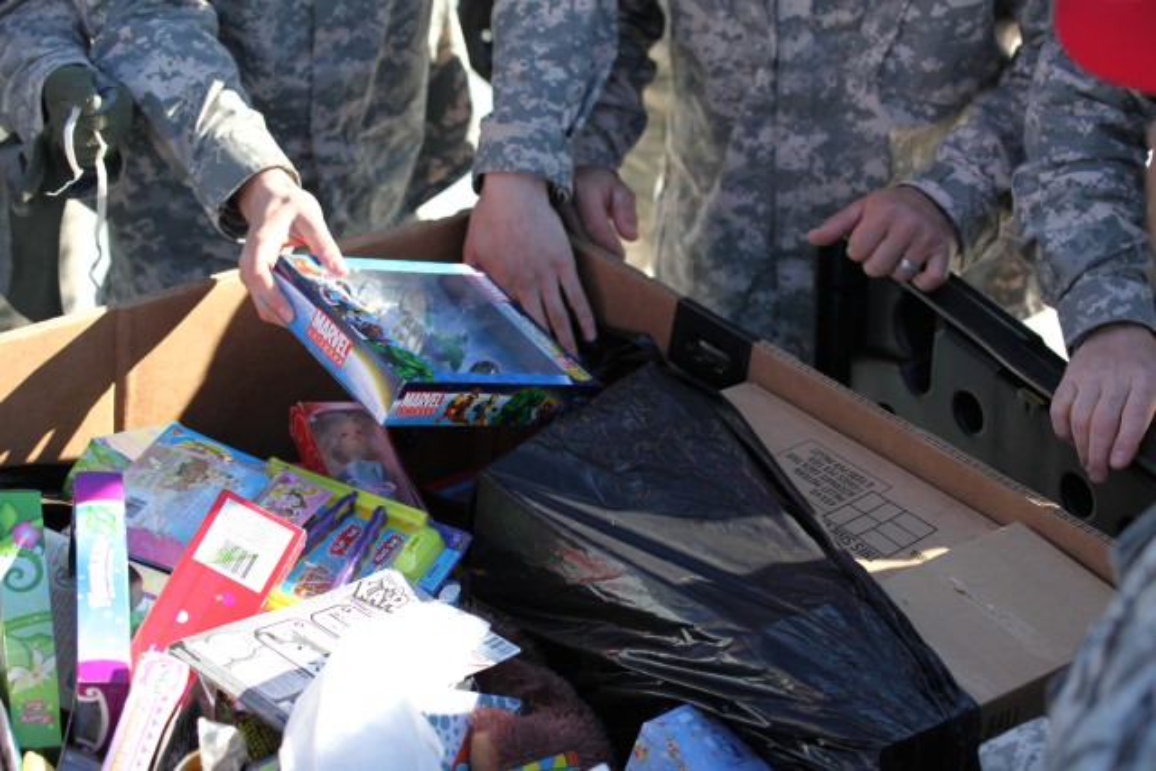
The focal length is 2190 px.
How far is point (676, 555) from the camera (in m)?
2.136
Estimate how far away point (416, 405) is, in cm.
226.2
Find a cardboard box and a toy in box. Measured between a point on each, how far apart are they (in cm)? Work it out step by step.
Cardboard box: at (941, 564), depth ≈ 216.0 cm
Toy in box: at (428, 345), depth ≈ 239.2 cm
Offset in the image plane ≈ 56.5 cm
Depth offset = 239.2 − 216.0 = 23.2 cm
Total distance = √(offset in the image plane² + depth offset²) = √(56.5² + 23.2²) = 61.1 cm
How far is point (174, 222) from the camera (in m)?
2.963
